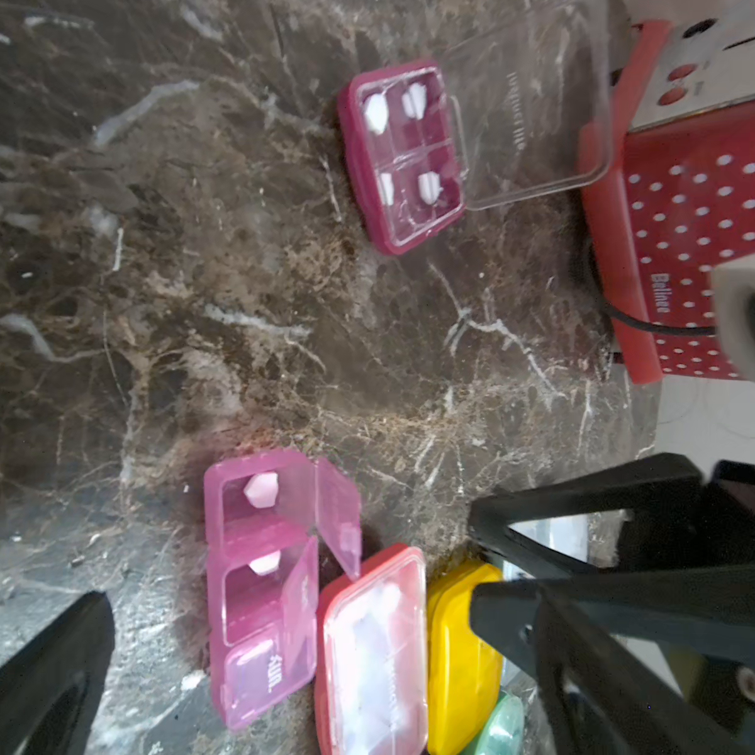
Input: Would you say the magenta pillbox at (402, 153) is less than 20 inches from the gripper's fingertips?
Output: yes
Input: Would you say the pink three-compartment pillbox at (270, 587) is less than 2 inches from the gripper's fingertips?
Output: no
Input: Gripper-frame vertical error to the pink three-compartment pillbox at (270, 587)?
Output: down 2.0 inches
